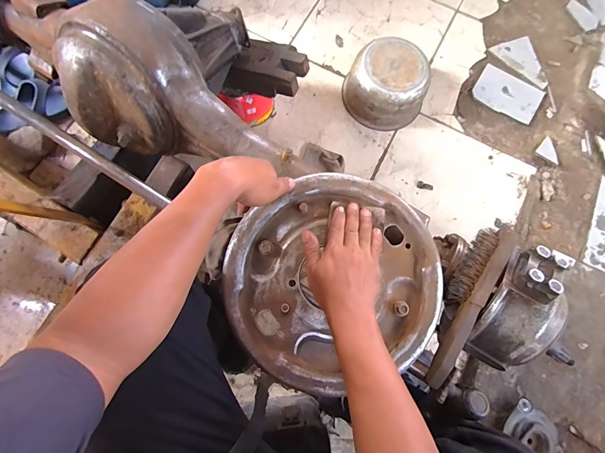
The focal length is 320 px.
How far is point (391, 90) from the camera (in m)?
0.821
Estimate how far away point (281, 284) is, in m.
0.440
